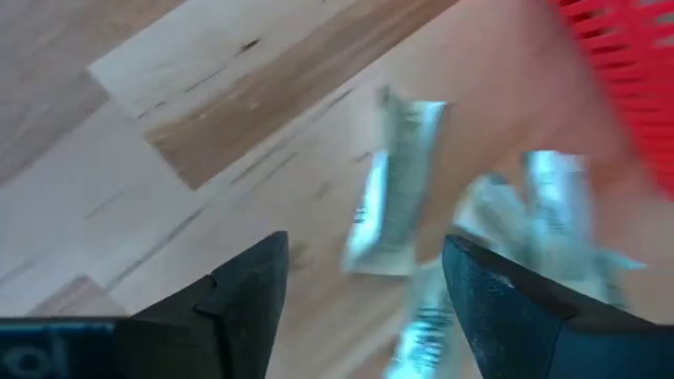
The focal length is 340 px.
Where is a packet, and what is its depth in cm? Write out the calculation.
Pixel: (380, 242)
Edge pixels: (376, 272), (410, 101)
Size in the image = sqrt((410 - 376)**2 + (272 - 101)**2) = 174 px
Real size ~ 6.1 cm
Depth = focal length * real size / size in the image = 340 * 6.1 / 174 = 11.9 cm
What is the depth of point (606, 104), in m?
0.14
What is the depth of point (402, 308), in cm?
12.9
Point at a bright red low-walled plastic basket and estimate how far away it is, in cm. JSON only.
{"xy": [621, 27], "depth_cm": 10.7}
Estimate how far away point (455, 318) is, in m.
0.13
